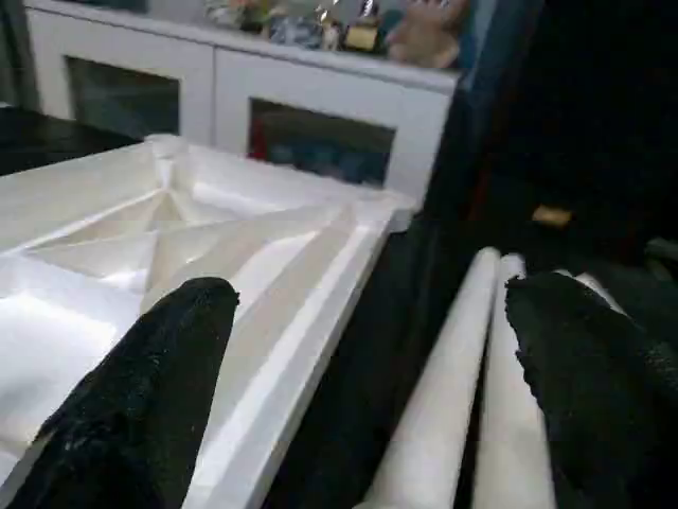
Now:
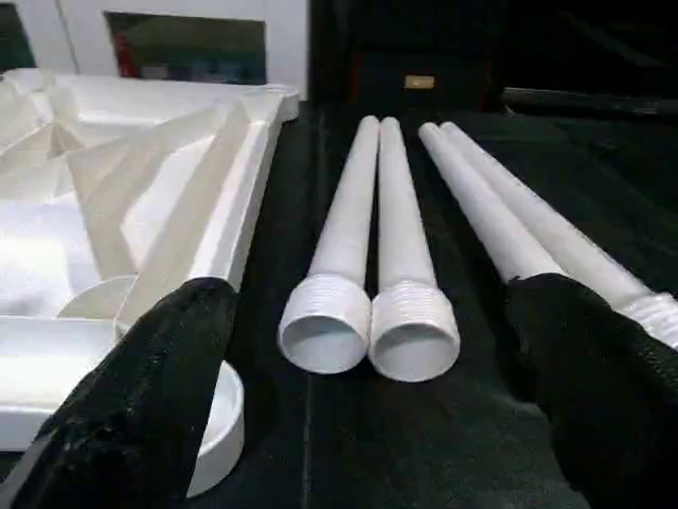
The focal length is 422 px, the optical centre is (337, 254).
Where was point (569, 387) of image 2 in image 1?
on the gripper
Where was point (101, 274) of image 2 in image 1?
hidden
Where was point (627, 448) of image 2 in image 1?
on the gripper
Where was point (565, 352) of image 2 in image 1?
on the gripper
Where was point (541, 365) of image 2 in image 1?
on the gripper
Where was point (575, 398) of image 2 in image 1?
on the gripper
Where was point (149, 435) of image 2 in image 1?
on the gripper
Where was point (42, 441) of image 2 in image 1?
on the gripper
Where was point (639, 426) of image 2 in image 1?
on the gripper
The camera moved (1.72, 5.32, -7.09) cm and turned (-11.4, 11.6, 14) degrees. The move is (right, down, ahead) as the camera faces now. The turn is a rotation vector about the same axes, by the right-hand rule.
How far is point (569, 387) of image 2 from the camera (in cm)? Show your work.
Match in image 1: it moves with the camera, so can't triangulate
Depth by eye ≈ 7.7 cm
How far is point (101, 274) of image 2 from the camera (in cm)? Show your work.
Match in image 1: hidden, so can't triangulate
Depth by eye ≈ 29.8 cm
